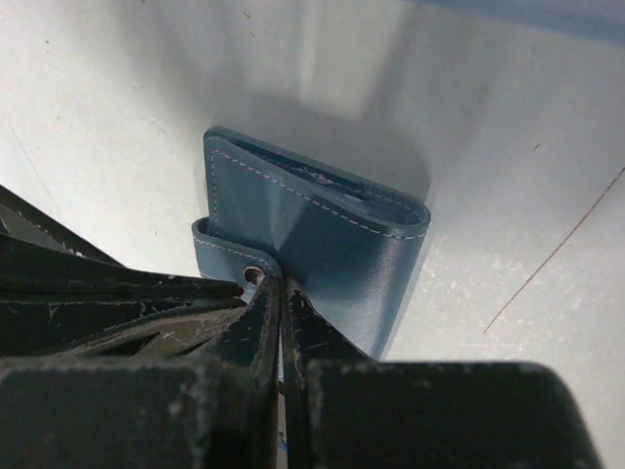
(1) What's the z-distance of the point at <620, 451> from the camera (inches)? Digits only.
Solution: 5
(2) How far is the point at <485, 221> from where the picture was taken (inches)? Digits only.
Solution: 4
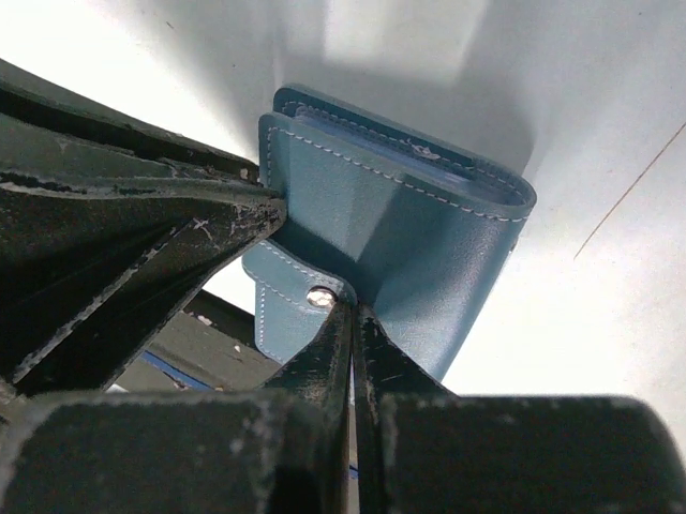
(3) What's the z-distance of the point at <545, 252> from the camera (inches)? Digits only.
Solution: 5
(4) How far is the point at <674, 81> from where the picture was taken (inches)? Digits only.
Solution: 4
